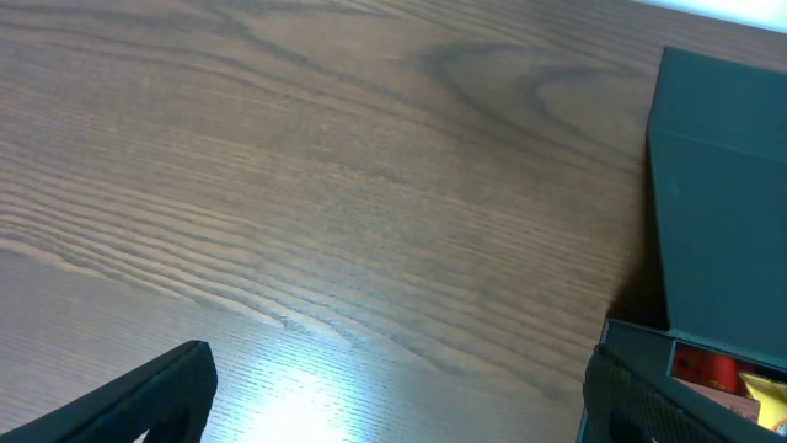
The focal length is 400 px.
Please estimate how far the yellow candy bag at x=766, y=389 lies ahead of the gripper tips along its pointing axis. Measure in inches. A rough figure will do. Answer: 5
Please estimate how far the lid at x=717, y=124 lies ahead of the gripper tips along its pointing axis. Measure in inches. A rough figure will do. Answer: 11
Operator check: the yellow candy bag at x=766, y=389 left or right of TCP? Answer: right
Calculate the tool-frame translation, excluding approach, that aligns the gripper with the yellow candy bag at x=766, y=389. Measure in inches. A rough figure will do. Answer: 10 right / 6 down
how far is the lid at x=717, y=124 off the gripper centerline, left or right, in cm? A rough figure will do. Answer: 28 right
